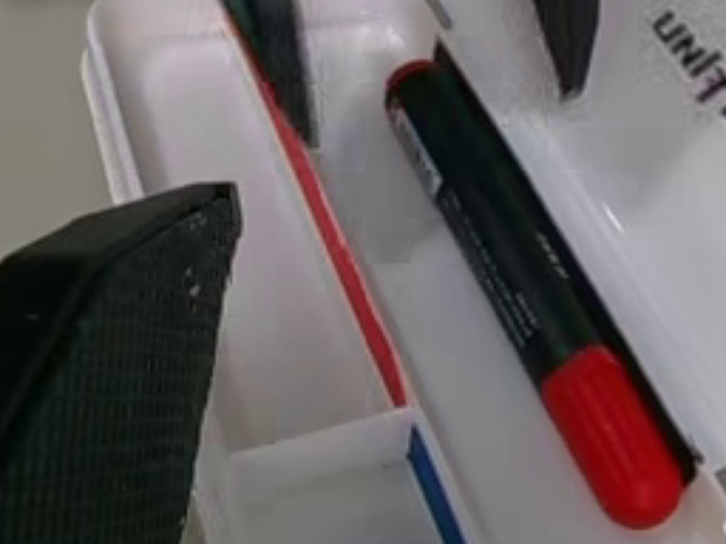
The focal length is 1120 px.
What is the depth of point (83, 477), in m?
0.068
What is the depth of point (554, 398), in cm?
22.5
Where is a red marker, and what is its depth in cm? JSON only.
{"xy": [613, 432], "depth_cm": 21.6}
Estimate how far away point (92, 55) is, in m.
0.270
